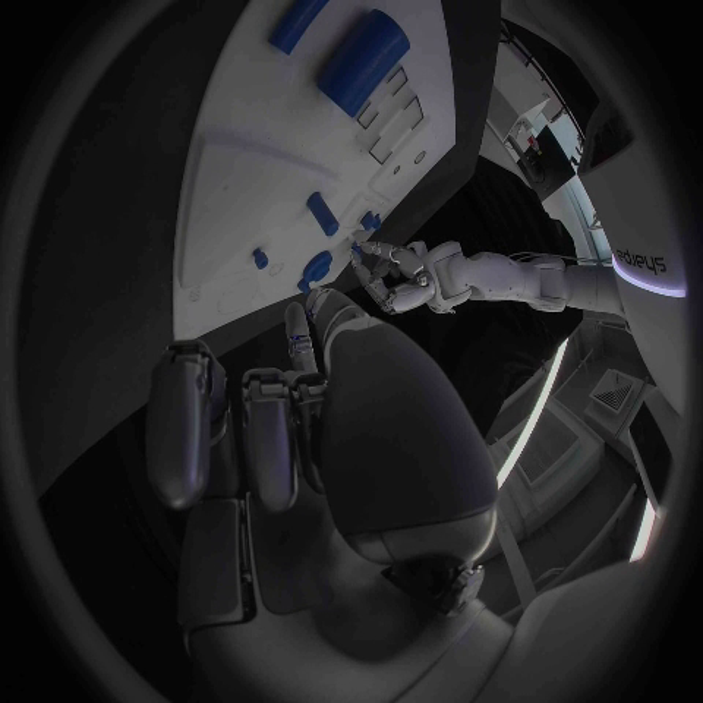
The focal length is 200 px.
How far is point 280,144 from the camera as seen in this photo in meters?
0.109

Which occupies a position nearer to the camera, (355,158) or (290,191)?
(290,191)

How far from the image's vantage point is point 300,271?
31.0 centimetres

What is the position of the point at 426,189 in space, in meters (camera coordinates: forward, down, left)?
(0.395, -0.314, -0.195)

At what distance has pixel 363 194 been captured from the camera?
0.242 metres

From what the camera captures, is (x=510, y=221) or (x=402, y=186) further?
(x=510, y=221)

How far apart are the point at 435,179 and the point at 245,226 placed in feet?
1.465

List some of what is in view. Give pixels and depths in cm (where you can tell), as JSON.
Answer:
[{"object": "thick blue cylinder", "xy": [363, 57]}, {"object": "white task board", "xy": [233, 192], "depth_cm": 10.5}]

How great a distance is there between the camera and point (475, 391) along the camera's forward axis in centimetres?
100.7

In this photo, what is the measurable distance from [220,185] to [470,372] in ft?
3.986

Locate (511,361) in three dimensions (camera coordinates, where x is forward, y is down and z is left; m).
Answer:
(1.006, 0.053, -1.066)

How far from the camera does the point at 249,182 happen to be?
0.355 feet

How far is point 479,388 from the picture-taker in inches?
39.67

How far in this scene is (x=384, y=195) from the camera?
0.274 meters

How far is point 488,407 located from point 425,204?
1.060m

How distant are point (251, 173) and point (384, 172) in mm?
191

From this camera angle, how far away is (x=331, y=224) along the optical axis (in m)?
0.168

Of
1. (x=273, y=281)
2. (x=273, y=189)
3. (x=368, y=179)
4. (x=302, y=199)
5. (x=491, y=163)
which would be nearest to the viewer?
(x=273, y=189)
